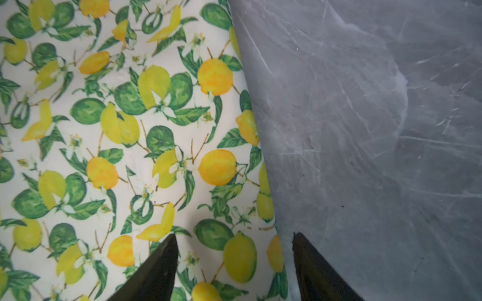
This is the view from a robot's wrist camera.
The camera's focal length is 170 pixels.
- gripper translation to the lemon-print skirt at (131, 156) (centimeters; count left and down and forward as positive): [+7.5, -2.9, +4.2]
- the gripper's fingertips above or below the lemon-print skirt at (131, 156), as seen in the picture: below
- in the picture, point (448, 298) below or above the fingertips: below
